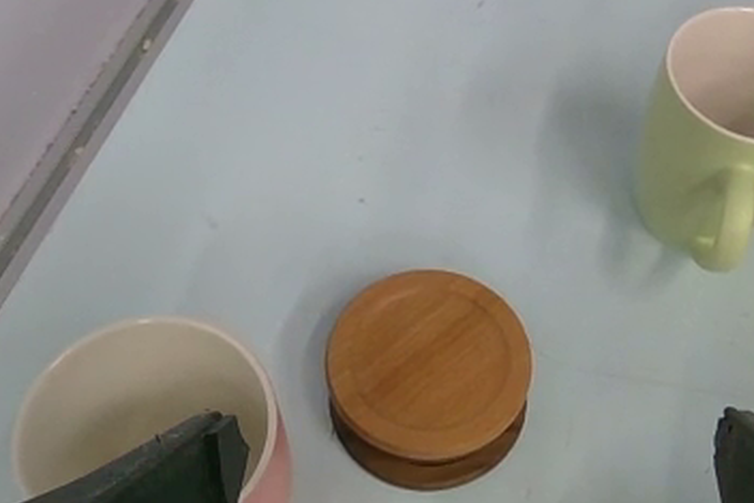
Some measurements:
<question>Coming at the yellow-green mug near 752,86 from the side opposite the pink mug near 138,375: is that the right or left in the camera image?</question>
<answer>right</answer>
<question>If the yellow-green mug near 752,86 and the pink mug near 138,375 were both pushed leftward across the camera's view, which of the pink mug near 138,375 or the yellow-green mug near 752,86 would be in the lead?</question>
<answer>the pink mug</answer>
